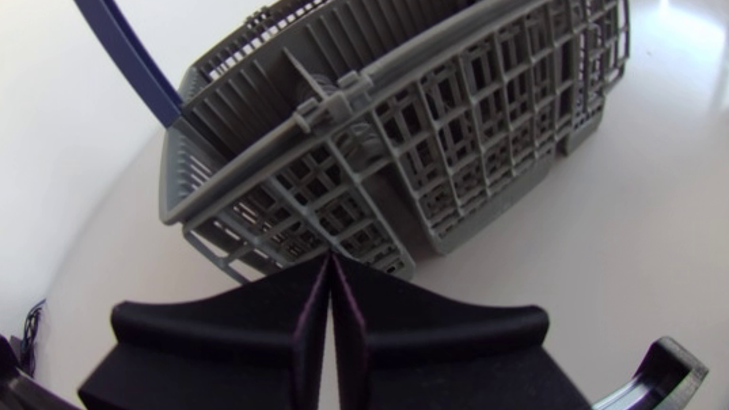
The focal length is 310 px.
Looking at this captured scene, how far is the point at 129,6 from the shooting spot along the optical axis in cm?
34.5

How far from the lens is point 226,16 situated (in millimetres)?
493

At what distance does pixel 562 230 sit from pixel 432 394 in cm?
14.2

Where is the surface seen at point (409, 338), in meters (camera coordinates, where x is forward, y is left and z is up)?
(0.042, -0.007, -0.020)

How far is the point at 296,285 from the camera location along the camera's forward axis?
0.075m

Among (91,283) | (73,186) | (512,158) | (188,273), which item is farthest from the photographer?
(73,186)

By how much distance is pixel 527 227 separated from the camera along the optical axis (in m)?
0.152

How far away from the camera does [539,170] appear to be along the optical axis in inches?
6.41

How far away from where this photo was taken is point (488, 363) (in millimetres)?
43

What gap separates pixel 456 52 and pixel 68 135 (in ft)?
2.058

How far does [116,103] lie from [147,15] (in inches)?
7.04

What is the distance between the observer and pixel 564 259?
0.134 metres

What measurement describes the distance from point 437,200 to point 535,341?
10.9cm

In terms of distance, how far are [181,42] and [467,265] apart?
604 mm

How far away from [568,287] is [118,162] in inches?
26.33

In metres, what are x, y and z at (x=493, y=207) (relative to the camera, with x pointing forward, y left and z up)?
(0.163, -0.073, -0.002)

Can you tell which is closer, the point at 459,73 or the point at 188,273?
the point at 459,73

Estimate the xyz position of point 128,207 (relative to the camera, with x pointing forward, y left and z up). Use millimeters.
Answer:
(368, 356, -11)

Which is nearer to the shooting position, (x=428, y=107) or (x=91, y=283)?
(x=428, y=107)

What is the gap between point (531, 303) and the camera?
13.1 centimetres

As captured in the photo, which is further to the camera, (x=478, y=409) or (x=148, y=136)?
(x=148, y=136)

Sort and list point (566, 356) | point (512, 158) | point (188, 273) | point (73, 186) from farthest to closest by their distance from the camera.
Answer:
1. point (73, 186)
2. point (188, 273)
3. point (512, 158)
4. point (566, 356)

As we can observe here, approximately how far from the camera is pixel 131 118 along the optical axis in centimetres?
44.1
